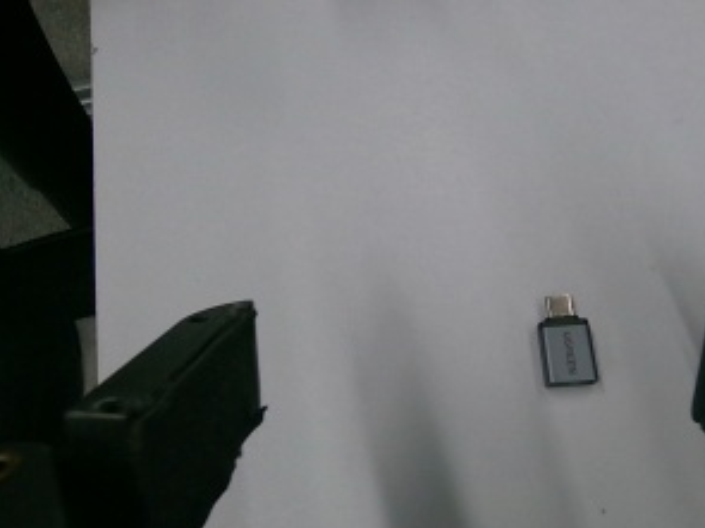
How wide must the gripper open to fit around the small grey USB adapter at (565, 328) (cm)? The small grey USB adapter at (565, 328): about 1.4 cm.
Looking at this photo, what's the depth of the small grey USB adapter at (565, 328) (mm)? Looks like 147 mm.
